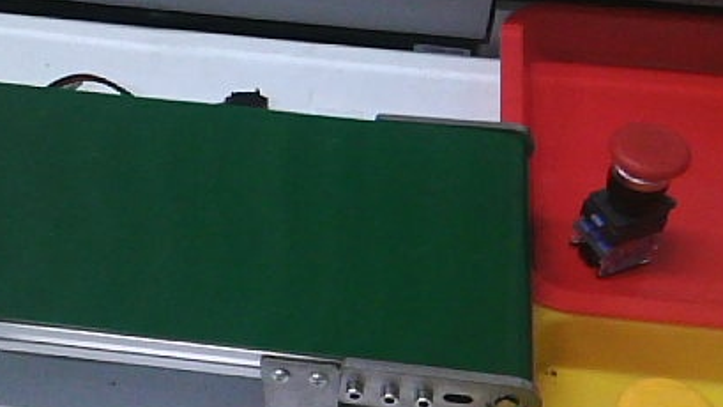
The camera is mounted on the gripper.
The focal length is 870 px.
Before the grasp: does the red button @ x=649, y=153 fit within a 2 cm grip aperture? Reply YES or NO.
NO.
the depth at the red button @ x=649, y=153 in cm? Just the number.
41.3
